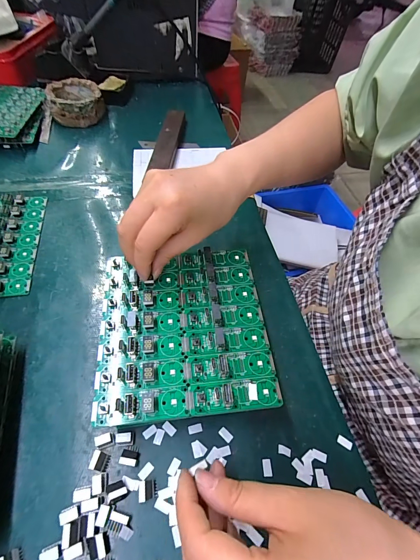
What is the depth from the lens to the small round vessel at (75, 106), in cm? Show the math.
Edges: (46, 103), (105, 104)
Actual span parallel to the image plane ≈ 9.8 cm
Span in pixels = √((105 - 46)² + (104 - 103)²) = 59 px
Focal length ≈ 290 px
Distance = focal length · actual span / span in pixels = 290 · 9.8 / 59 = 48.2 cm
